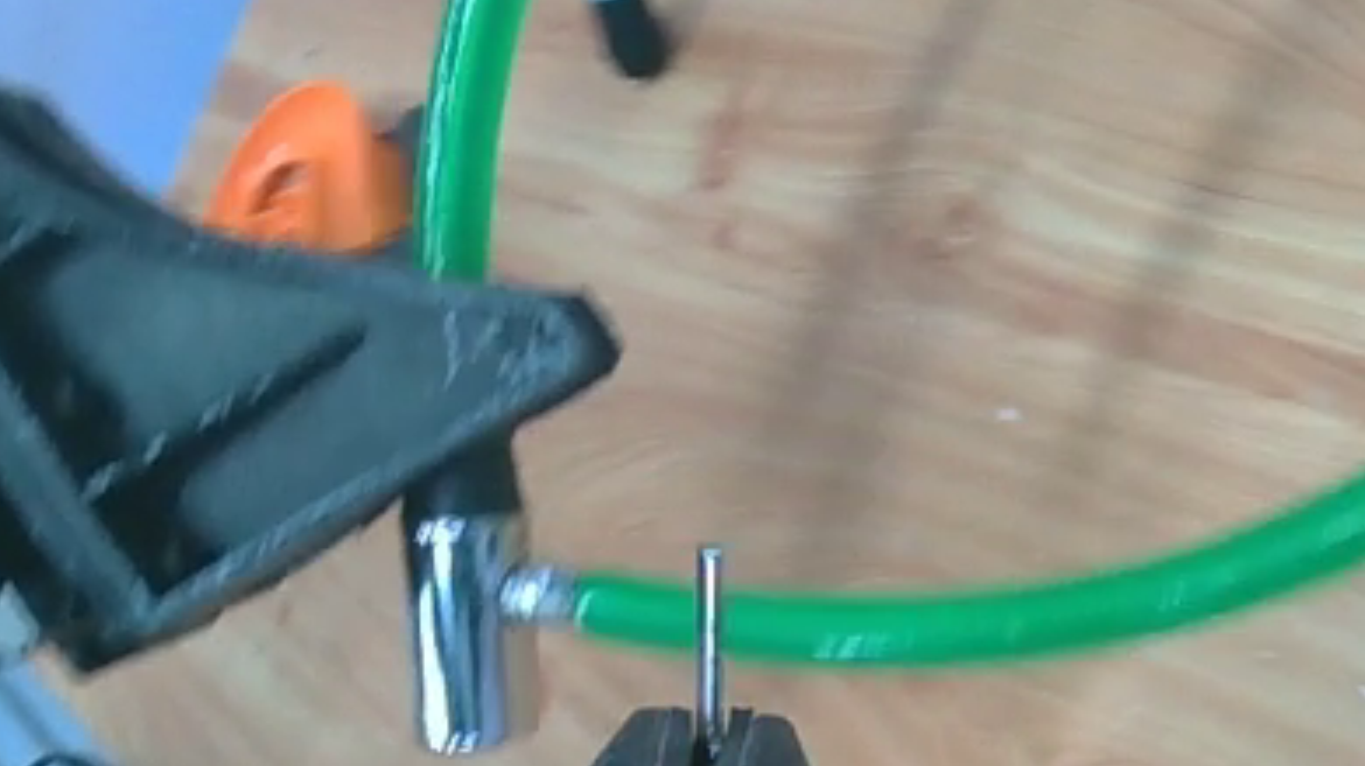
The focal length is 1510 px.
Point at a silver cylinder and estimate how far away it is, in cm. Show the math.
Location: (460, 550)
Opposite edges: (466, 520), (481, 751)
Size in the image = √((481 - 466)² + (751 - 520)²) = 231 px
Real size ≈ 3.9 cm
Depth = focal length · real size / size in the image = 1510 · 3.9 / 231 = 25.5 cm
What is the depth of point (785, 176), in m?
0.418
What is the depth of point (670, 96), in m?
0.458
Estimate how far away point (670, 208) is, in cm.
44.5
